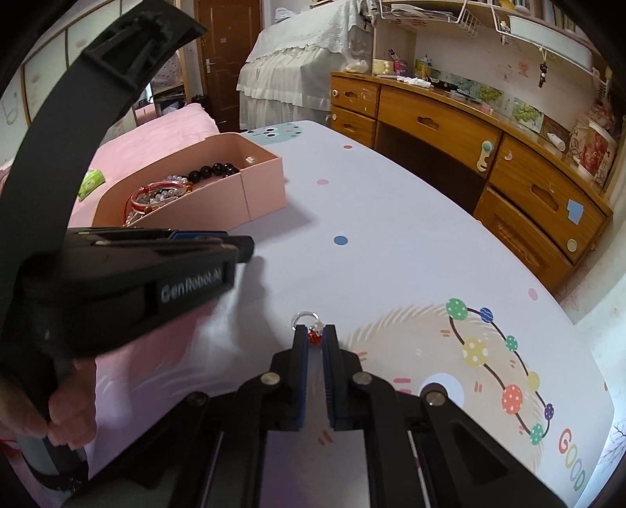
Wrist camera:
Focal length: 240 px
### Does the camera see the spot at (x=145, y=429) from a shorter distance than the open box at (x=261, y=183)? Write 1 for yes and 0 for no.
1

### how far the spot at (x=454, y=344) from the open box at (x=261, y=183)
Going straight from the spot at (x=454, y=344) to the open box at (x=261, y=183) covers 18.2 centimeters.

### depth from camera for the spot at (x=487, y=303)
Relative to the camera, the spot at (x=487, y=303) sits at a depth of 14.2 centimeters.

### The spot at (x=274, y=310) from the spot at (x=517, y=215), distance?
The Euclidean distance from the spot at (x=274, y=310) to the spot at (x=517, y=215) measures 64.7 centimeters.

